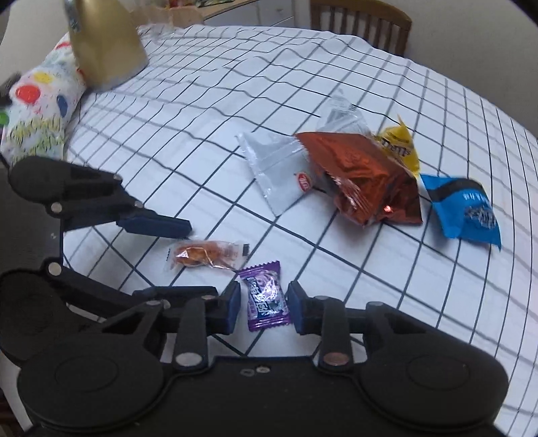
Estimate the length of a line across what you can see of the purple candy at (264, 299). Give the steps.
Physical size ≈ 4.3 cm
Endpoints: (257, 265), (270, 327)
Apparent size = √((270 − 257)² + (327 − 265)²) = 63 px
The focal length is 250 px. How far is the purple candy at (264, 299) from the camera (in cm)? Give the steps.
Distance = focal length × physical size / apparent size = 250 × 4.3 / 63 = 17.1 cm
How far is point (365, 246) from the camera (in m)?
0.178
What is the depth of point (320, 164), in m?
0.151
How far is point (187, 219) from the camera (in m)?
0.204
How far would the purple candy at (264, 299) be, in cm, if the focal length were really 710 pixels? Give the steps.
Distance = focal length × physical size / apparent size = 710 × 4.3 / 63 = 48.5 cm
